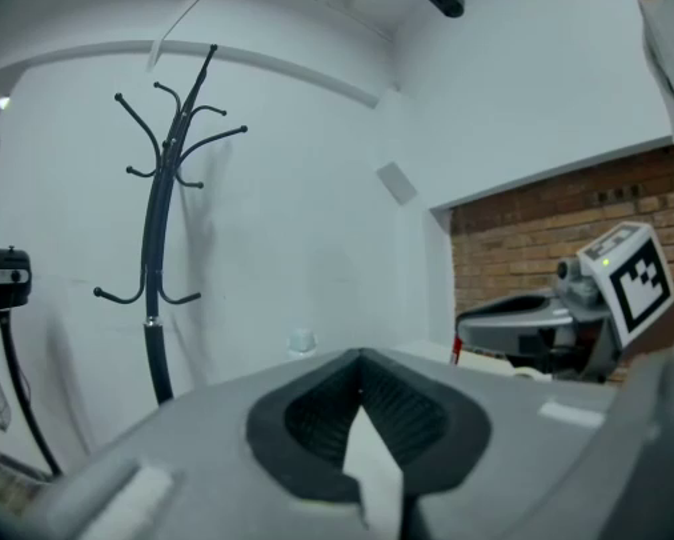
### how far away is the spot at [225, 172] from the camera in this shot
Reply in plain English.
In this image, the depth of the spot at [225, 172] is roughly 67.0 cm.

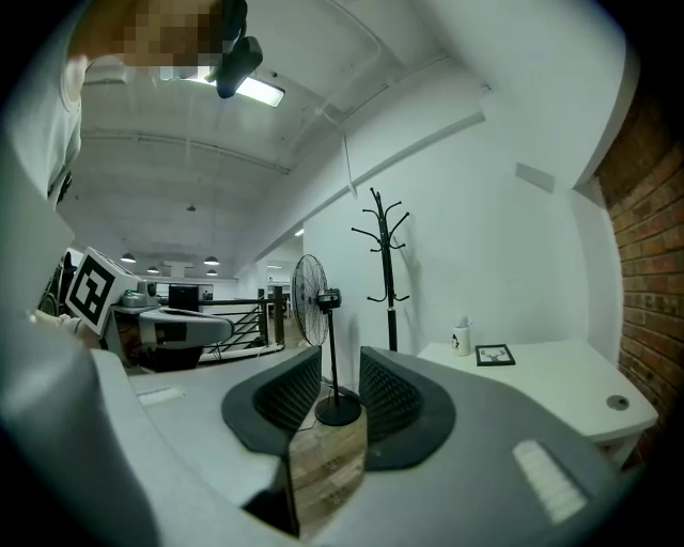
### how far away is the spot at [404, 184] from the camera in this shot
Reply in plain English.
In this image, the depth of the spot at [404, 184] is roughly 113.7 cm.

